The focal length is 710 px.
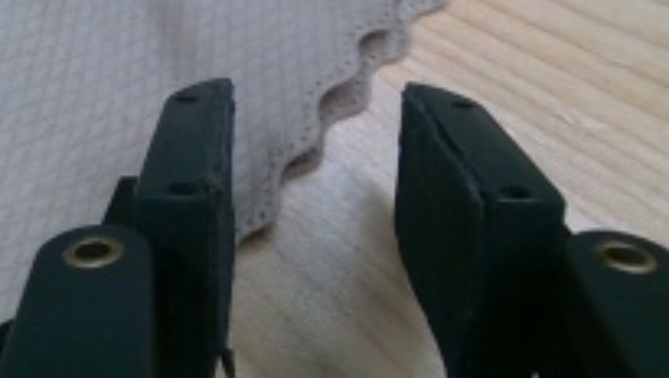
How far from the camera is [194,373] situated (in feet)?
0.242

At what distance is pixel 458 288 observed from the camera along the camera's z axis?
3.15 inches

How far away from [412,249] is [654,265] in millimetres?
39

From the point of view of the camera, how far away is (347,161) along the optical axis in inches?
4.64

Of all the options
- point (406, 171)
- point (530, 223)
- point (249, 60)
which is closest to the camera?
point (530, 223)

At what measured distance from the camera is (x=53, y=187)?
109 millimetres

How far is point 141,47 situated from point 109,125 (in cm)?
1.6

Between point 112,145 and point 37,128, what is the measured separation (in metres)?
0.013

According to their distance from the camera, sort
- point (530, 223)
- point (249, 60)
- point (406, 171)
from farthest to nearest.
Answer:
point (249, 60) > point (406, 171) > point (530, 223)

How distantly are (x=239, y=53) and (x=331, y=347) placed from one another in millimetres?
52

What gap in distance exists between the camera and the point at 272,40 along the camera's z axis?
124 mm

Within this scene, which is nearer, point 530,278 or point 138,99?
point 530,278

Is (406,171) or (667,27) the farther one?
(667,27)

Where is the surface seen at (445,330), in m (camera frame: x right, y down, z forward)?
(0.012, 0.016, 0.084)

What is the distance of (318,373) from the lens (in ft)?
0.343

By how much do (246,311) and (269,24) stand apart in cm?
5.1

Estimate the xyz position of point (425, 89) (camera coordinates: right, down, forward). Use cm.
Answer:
(1.2, -1.4, 9.7)

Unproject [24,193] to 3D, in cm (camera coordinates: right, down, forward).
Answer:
(-4.9, 0.1, 10.9)

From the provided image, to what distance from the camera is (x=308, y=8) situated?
5.02 inches

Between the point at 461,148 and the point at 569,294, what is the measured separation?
0.066ft

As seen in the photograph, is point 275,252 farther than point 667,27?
No

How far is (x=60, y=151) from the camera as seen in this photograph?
0.112 m

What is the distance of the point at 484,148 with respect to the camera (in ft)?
0.273
